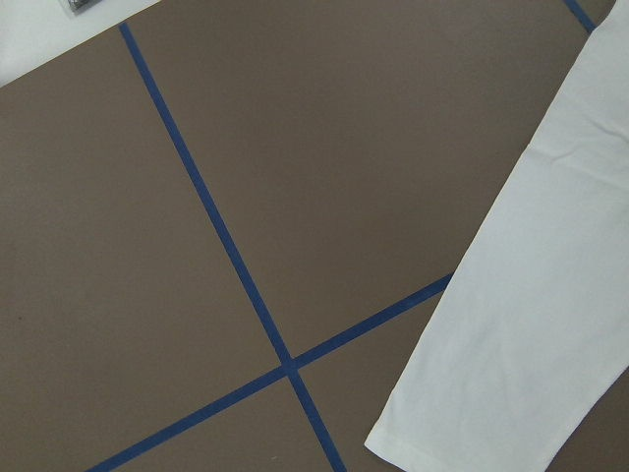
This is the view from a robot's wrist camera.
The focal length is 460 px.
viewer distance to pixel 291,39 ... 463 mm
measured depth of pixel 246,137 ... 447 mm
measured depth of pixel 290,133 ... 444 mm
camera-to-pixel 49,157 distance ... 464 mm
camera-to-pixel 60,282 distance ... 437 mm
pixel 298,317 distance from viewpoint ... 409 mm
